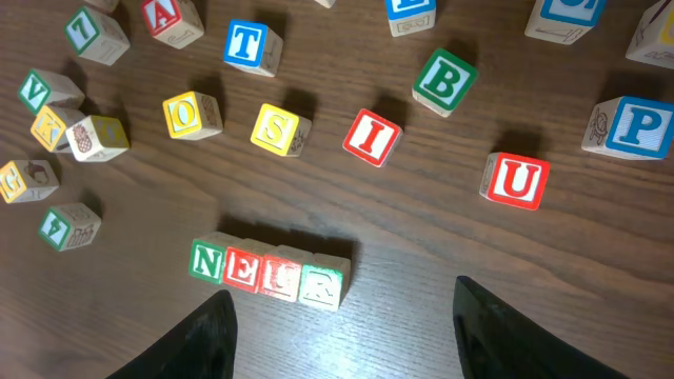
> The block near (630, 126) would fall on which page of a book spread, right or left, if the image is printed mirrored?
Left
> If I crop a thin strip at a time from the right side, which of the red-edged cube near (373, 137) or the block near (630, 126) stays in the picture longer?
The red-edged cube
